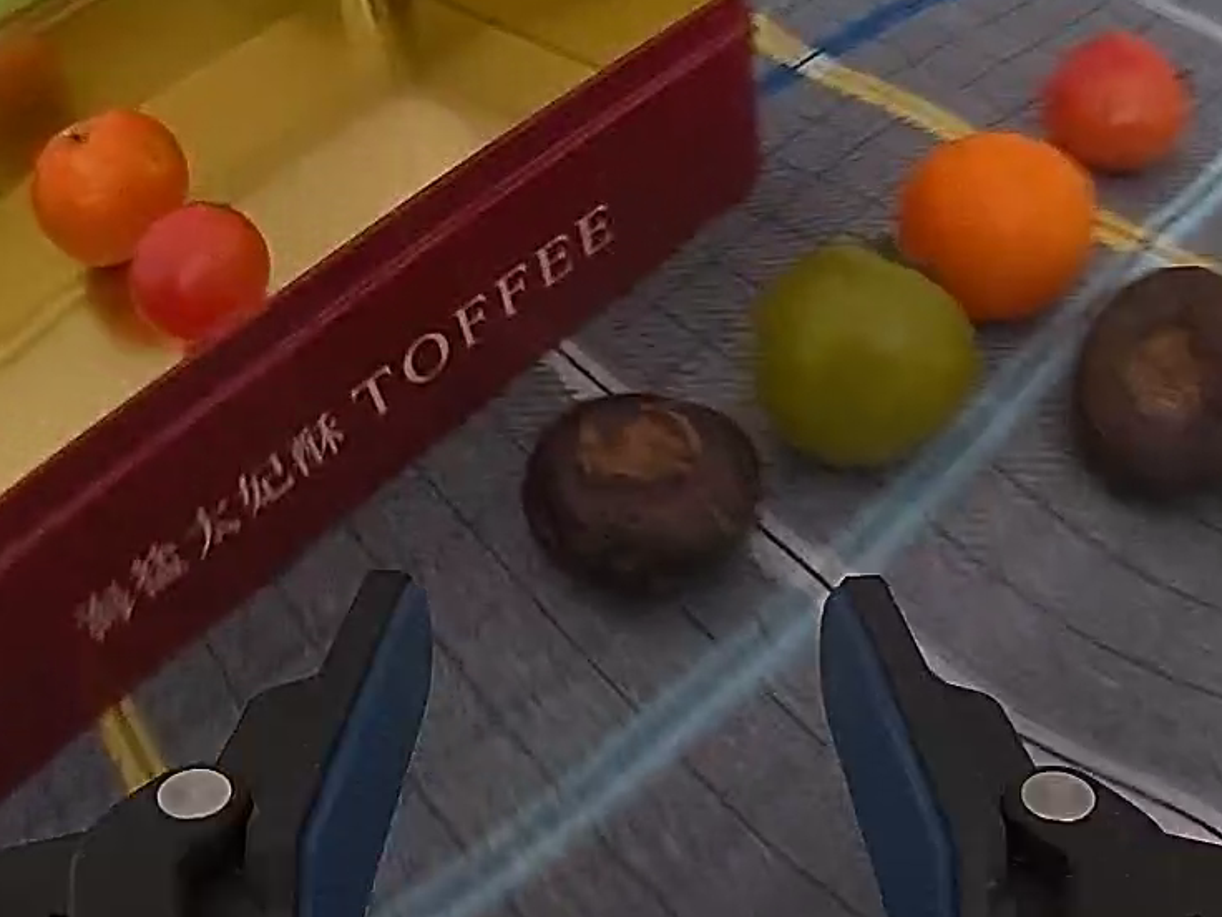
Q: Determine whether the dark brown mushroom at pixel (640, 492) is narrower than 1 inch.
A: No
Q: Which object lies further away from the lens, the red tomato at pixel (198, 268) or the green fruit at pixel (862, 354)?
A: red tomato
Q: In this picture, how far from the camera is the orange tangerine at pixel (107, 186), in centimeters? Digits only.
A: 22
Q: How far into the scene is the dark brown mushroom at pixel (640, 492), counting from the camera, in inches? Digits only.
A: 6
